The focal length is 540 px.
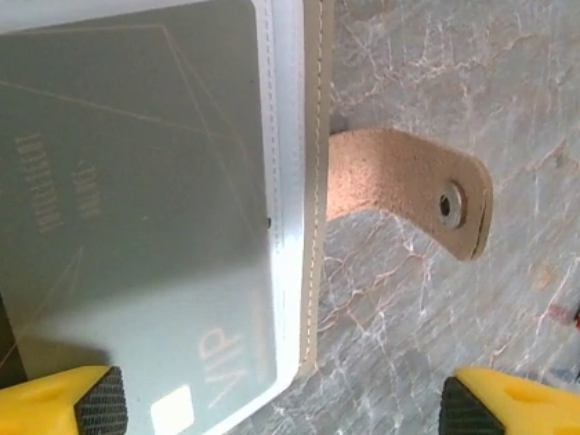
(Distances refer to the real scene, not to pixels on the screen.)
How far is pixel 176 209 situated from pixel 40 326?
2.7 centimetres

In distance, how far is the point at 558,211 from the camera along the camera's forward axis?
249 mm

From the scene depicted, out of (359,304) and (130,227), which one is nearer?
(130,227)

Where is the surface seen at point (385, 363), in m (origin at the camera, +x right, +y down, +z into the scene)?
(0.032, 0.048, 0.184)

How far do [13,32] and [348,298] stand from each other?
115mm

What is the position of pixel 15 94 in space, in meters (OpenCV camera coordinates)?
(-0.035, -0.016, 0.068)

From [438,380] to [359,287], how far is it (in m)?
0.08

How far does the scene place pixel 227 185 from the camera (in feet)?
0.32

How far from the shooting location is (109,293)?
0.289 ft

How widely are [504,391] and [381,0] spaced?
0.09 m

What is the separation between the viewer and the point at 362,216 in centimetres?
14.8

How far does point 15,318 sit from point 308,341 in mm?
78

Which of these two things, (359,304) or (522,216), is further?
(522,216)

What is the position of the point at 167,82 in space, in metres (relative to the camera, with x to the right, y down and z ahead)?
(-0.019, -0.021, 0.082)

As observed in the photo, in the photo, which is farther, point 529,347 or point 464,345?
point 529,347

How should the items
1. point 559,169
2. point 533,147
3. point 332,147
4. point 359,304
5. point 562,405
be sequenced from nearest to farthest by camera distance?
point 562,405 < point 332,147 < point 359,304 < point 533,147 < point 559,169

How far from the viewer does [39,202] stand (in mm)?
75

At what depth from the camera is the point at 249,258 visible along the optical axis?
4.29 inches

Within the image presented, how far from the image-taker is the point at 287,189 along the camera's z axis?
0.363ft

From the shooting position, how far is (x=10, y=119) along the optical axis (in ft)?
0.22

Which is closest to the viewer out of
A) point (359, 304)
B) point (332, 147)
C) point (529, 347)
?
point (332, 147)

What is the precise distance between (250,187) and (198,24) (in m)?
0.03

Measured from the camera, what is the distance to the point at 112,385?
0.09 metres
